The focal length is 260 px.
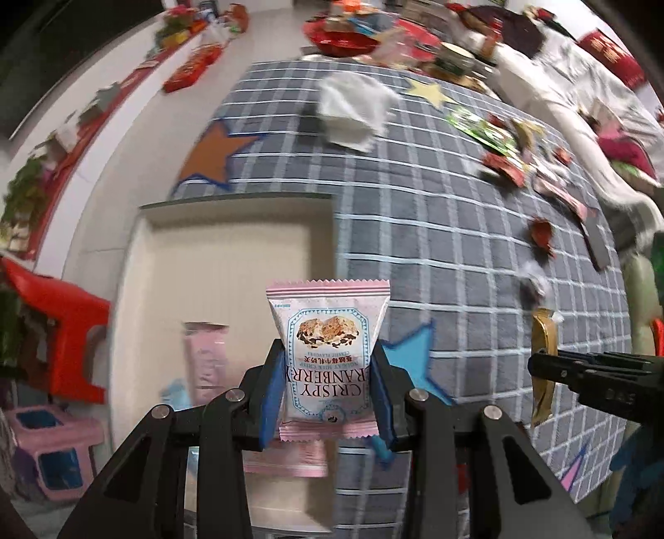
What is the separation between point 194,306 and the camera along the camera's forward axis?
0.714 ft

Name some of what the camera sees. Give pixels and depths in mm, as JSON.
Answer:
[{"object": "grey checked quilt", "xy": [436, 249], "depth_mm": 239}, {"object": "white cloth", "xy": [353, 108], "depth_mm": 256}, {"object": "cream tray", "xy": [233, 265], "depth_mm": 231}]

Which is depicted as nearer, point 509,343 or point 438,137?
point 509,343

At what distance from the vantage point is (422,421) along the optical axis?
64 mm

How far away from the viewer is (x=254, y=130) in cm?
29.5

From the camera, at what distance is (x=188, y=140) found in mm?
1049

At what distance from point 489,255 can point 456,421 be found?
233 millimetres

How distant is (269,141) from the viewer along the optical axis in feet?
0.941

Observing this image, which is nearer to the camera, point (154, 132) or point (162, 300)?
point (162, 300)

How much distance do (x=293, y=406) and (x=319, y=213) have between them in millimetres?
180

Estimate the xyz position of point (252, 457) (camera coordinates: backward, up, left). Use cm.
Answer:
(-14.7, -12.6, 5.3)

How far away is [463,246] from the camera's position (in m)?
0.241

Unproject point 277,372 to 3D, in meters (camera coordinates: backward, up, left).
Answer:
(-0.093, -0.035, 0.019)

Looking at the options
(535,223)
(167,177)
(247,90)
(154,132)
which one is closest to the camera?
(535,223)

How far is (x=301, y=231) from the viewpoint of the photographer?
242 millimetres

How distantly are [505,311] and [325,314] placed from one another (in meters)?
0.217

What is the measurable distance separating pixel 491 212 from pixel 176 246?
1.204 ft

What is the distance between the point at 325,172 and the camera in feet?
0.881
